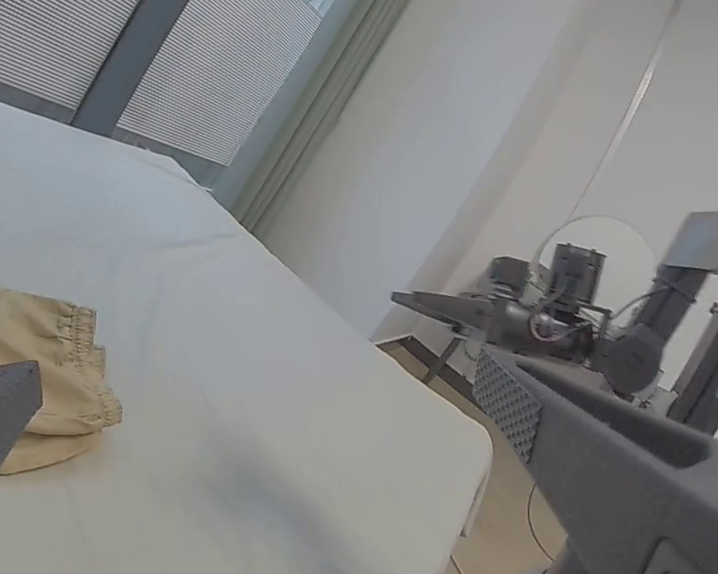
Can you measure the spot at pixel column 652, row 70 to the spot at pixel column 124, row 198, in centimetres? 281.4 centimetres
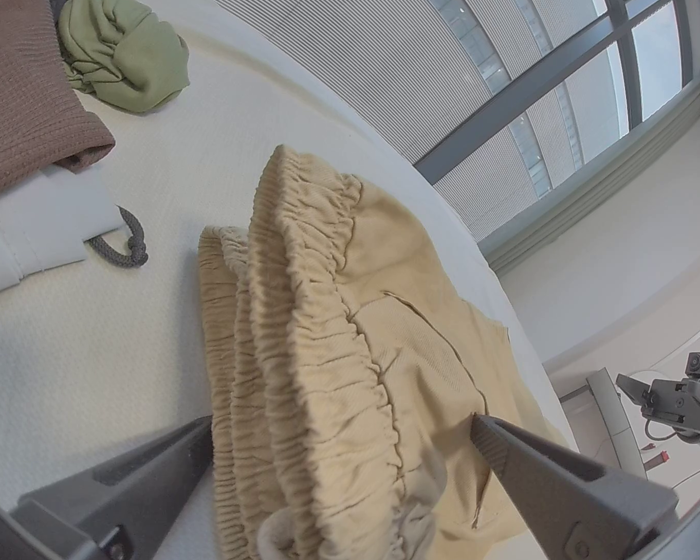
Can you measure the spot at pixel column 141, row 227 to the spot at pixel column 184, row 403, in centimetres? 6.9 centimetres
